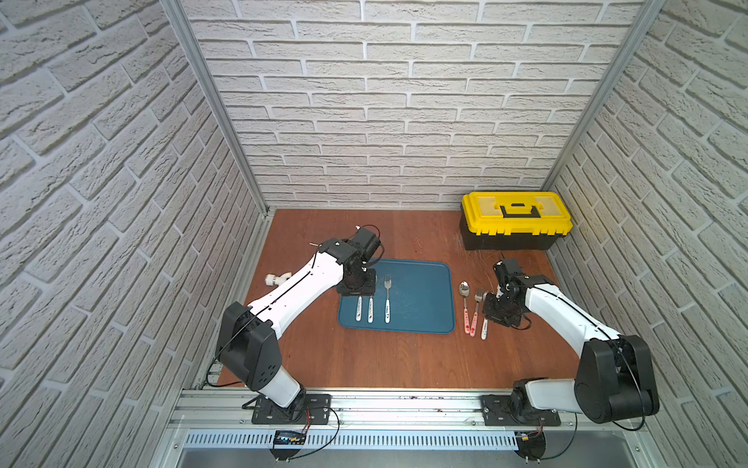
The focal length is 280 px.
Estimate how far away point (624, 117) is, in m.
0.796
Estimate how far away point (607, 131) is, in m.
0.861
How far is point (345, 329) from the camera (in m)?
0.898
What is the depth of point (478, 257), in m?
1.078
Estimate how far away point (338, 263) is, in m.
0.558
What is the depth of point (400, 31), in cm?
75.5
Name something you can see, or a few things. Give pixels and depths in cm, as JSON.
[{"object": "white handle fork black print", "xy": [387, 282], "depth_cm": 99.6}, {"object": "yellow and black toolbox", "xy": [489, 221], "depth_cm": 97.7}, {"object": "aluminium front rail frame", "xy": [357, 422], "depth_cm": 74.5}, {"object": "teal plastic tray", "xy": [421, 292], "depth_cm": 97.8}]
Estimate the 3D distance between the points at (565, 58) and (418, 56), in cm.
42.2
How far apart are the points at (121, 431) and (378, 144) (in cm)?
101.9
